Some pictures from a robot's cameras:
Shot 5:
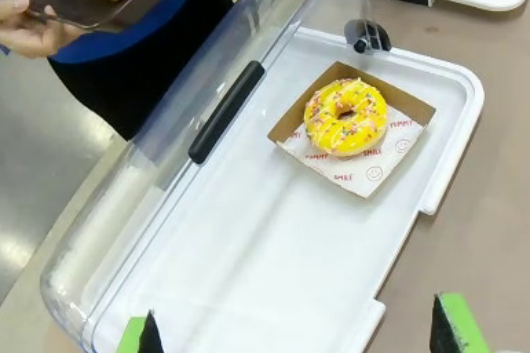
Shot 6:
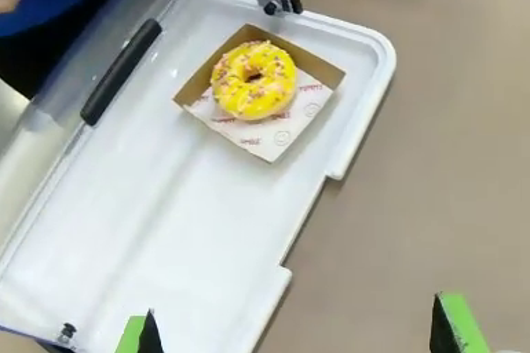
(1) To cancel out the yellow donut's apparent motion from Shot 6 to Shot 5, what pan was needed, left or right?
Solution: Right
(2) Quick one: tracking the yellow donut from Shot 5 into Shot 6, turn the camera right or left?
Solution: Left
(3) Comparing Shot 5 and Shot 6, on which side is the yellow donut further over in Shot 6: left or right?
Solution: Left
